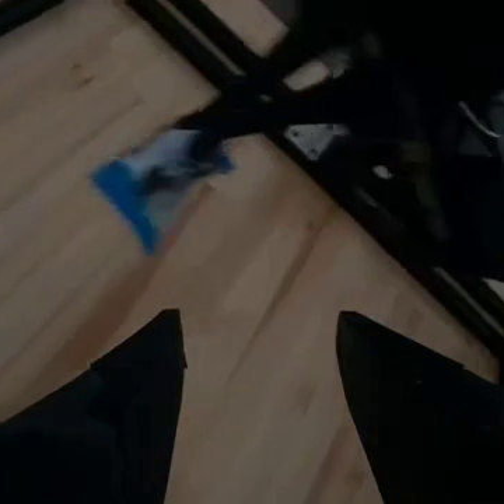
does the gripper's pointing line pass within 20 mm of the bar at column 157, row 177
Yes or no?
No
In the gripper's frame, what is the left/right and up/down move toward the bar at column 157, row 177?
Left 33 mm, up 28 mm
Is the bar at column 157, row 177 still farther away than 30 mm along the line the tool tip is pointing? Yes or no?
Yes
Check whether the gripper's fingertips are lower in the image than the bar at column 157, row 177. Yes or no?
Yes
